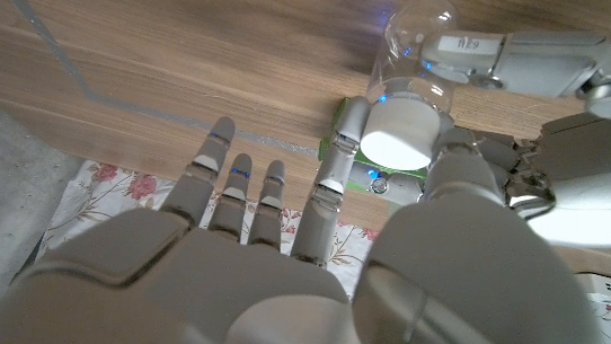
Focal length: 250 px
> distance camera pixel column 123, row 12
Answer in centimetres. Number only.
24.5
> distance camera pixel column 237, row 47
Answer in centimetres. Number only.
26.2
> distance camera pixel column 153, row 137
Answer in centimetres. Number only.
42.5
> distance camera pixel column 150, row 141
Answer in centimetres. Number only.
43.9
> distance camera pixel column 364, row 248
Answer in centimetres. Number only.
63.0
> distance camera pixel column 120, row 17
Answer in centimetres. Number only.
25.0
